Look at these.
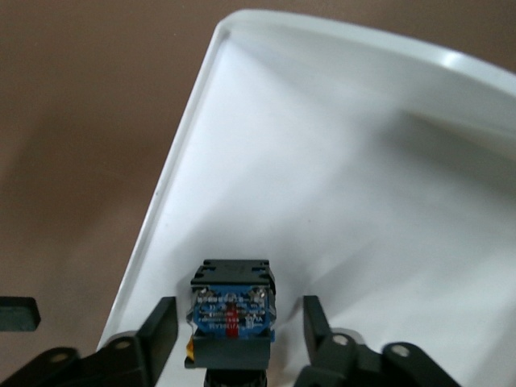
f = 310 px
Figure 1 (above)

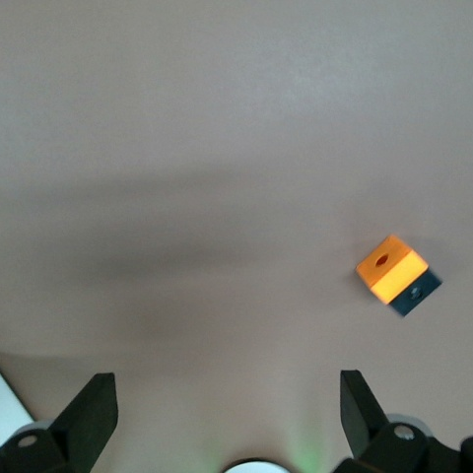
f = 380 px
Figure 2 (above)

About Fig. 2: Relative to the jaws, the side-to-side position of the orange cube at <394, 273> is 19.2 cm right.
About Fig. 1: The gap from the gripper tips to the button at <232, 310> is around 3.9 cm.
